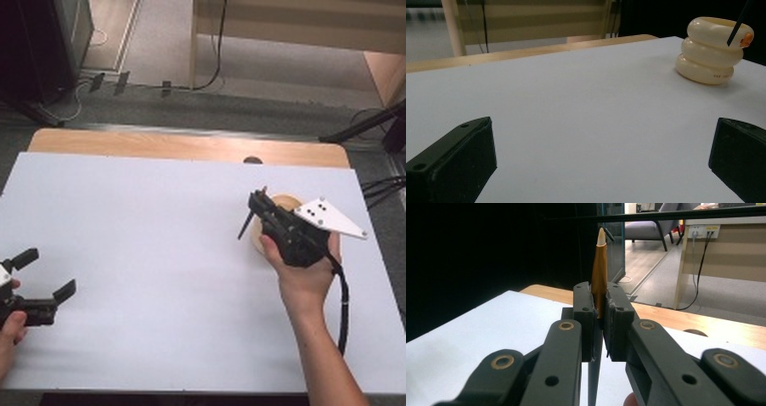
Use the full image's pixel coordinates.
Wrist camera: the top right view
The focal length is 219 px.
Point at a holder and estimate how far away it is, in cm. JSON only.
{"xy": [712, 55], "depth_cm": 36.4}
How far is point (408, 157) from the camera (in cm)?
19.6
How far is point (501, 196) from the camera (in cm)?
17.5
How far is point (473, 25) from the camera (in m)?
1.36
